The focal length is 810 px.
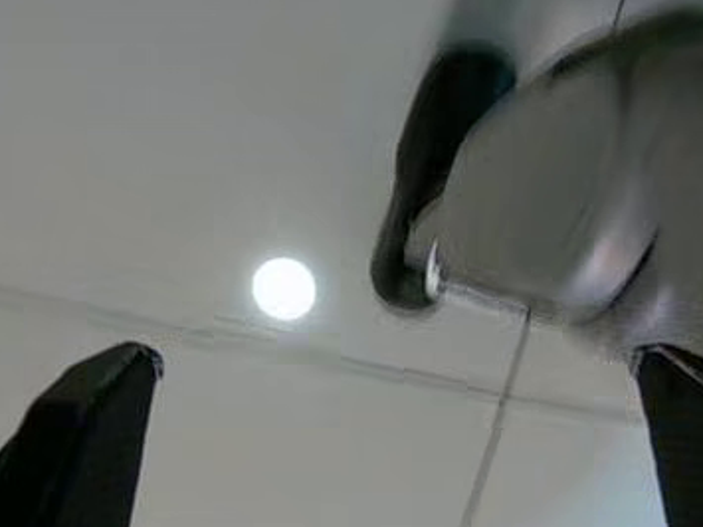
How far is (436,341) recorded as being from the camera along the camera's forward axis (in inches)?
23.42

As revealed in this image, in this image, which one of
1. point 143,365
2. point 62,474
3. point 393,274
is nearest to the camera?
point 62,474

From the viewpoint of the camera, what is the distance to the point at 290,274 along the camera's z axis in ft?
1.917

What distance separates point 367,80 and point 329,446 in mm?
272

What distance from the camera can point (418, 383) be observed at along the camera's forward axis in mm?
602

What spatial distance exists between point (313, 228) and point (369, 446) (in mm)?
173

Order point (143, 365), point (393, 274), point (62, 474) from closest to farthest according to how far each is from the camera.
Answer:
point (62, 474) < point (143, 365) < point (393, 274)

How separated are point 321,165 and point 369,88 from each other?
0.062 m

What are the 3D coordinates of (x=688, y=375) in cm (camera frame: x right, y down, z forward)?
(4.1, 1.4, 10.0)

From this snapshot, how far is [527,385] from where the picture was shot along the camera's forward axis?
60.3 centimetres

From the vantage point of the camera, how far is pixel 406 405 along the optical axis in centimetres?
60.7

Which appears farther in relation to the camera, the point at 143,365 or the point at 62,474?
the point at 143,365

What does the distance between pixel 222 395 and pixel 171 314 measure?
2.83 inches

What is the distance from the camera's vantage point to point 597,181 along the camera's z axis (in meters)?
0.201

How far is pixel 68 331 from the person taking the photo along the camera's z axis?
0.589 meters

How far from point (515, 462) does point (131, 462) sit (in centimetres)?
55.7

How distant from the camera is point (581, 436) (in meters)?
0.616

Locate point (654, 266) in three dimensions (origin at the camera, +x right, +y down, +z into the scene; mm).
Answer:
(69, 1, 186)

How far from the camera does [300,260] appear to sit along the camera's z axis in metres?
0.581

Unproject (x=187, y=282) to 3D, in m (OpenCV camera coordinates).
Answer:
(-0.119, 0.014, 0.583)
